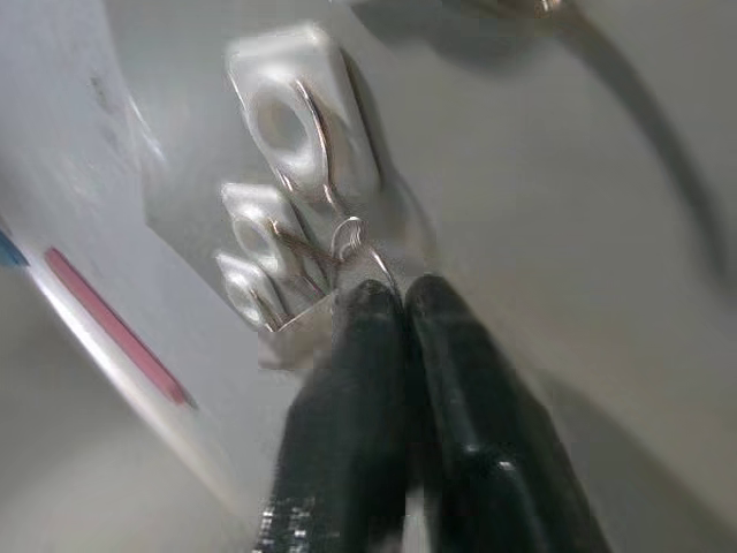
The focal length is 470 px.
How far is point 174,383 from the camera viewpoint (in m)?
0.648

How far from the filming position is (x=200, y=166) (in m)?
0.197

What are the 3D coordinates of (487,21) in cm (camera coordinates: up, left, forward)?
(4.0, -1.9, 7.5)

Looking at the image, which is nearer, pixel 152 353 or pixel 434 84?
pixel 434 84

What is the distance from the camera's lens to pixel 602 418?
0.106m

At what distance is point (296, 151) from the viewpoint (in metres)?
0.127

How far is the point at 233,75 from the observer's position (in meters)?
0.128

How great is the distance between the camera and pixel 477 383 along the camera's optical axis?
0.064 metres

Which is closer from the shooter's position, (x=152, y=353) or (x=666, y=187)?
(x=666, y=187)

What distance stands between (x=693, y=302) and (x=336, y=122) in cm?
8.1

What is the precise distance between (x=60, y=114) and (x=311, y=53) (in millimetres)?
293

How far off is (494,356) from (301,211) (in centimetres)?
10.3

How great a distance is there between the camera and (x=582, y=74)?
0.070 m

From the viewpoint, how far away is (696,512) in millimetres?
103

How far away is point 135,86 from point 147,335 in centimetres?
43.9

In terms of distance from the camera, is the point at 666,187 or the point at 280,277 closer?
the point at 666,187

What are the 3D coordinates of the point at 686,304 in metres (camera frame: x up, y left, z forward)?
(-0.006, -0.054, 0.078)

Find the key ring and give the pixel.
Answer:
(348, 243)
